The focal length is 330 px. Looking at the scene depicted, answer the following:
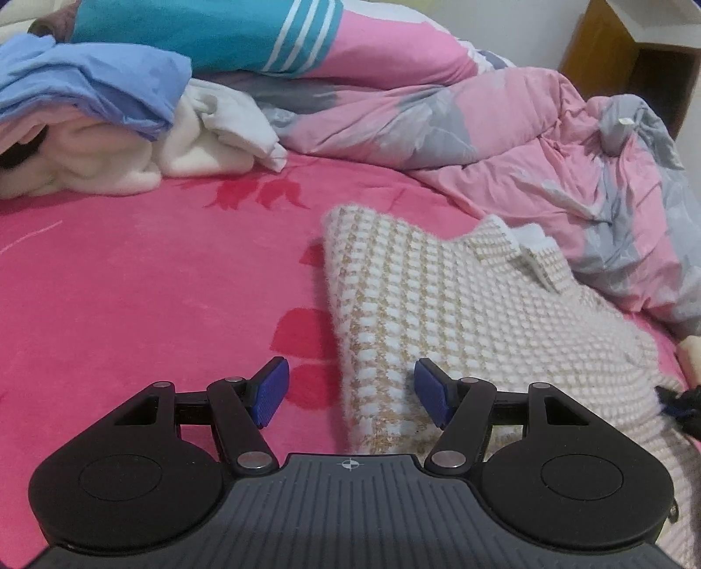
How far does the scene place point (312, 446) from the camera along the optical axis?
0.14 metres

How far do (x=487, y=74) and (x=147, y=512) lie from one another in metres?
0.67

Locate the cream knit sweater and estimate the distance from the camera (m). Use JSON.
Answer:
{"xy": [460, 315], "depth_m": 0.189}

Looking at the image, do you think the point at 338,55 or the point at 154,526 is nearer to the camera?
the point at 154,526

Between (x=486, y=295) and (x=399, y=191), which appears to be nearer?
(x=486, y=295)

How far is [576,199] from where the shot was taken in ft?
1.33

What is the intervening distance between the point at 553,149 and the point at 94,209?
69.6cm

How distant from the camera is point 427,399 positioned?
118 millimetres

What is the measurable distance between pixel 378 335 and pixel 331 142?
328mm

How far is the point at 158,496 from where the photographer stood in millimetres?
44

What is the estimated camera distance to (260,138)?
0.31 m

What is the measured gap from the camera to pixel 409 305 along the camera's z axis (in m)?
0.18

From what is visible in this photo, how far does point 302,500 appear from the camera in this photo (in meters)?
0.05

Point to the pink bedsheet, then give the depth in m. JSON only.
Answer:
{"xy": [145, 298], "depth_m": 0.169}

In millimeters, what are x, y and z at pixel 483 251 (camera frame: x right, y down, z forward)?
(137, -39, 323)

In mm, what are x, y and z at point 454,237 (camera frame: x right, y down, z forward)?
(117, -59, 362)

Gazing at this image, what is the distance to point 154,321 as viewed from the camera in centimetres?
16.0

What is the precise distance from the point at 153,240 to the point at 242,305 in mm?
93

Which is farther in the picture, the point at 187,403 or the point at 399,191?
the point at 399,191
